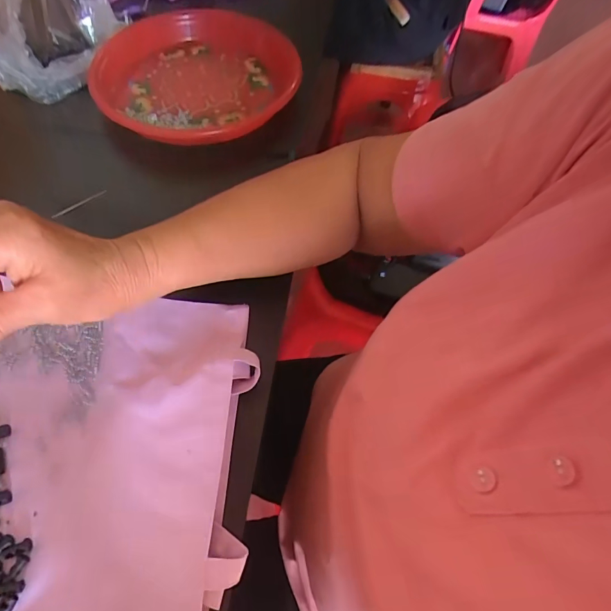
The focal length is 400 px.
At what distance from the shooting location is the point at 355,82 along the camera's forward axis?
1.116 m

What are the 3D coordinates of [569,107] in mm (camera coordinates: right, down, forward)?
(125, -94, 225)

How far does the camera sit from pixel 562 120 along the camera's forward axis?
0.746 feet

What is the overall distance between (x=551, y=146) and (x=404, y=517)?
0.213 metres

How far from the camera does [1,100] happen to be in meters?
0.445

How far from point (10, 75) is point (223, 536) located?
507mm

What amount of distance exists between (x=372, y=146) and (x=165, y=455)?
0.976 feet

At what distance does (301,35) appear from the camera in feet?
3.057

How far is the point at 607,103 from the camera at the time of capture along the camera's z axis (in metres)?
0.208

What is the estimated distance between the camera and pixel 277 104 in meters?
0.452

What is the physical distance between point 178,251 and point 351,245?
0.527 feet

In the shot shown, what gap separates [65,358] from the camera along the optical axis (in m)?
0.297

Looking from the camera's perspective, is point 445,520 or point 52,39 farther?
point 52,39

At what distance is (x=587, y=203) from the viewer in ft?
0.678

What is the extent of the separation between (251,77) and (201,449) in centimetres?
44.4

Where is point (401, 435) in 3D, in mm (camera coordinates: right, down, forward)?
(57, 81, 251)

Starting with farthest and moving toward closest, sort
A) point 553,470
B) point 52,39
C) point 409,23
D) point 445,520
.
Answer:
point 409,23 > point 52,39 > point 445,520 > point 553,470

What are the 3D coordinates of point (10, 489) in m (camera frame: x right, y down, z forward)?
(-0.205, 0.128, 0.245)

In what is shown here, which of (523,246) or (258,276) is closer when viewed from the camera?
(523,246)

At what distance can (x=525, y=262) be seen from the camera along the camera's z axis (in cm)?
22.5

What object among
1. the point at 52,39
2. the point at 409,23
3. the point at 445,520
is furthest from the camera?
the point at 409,23

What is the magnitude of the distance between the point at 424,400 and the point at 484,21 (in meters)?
1.713

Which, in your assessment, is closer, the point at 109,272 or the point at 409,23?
the point at 109,272
